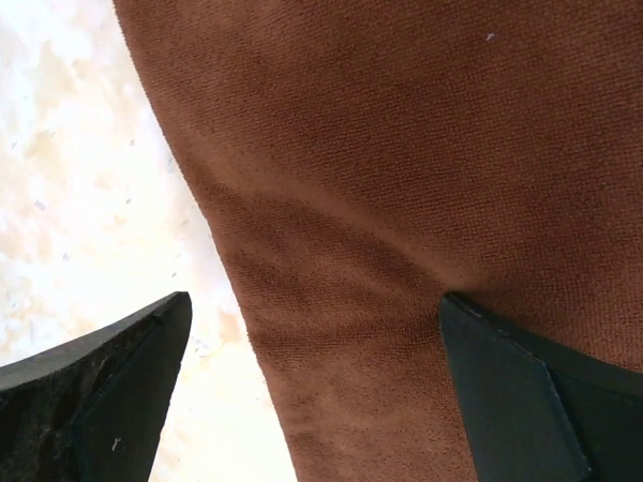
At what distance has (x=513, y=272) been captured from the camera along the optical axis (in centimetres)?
12.3

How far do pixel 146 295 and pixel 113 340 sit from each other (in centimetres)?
12.4

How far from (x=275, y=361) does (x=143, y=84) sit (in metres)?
0.122

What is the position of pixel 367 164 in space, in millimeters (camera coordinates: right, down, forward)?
(14, -23, 129)

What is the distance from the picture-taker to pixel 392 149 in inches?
4.91

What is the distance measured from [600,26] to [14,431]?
14.3 centimetres

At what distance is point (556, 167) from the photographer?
0.110 m

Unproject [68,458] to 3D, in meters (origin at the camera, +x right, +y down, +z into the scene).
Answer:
(-0.048, 0.041, 0.078)

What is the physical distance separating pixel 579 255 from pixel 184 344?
0.418ft

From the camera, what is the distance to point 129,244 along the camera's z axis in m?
0.210

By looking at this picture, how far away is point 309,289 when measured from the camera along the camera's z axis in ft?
0.528

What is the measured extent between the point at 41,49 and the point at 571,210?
223mm

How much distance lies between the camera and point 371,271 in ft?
0.480

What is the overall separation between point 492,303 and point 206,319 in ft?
0.442

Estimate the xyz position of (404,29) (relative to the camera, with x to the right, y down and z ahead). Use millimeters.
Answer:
(23, -57, 114)

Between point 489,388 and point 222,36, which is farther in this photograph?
point 222,36

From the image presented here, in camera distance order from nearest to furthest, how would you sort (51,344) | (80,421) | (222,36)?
(80,421)
(222,36)
(51,344)

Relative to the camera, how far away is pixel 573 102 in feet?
0.342

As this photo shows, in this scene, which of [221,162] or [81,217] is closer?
[221,162]

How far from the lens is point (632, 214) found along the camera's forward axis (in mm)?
107

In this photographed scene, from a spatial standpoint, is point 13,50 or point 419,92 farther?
point 13,50

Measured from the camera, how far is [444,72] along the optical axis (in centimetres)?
11.3

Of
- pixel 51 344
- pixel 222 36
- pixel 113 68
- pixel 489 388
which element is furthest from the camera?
pixel 51 344
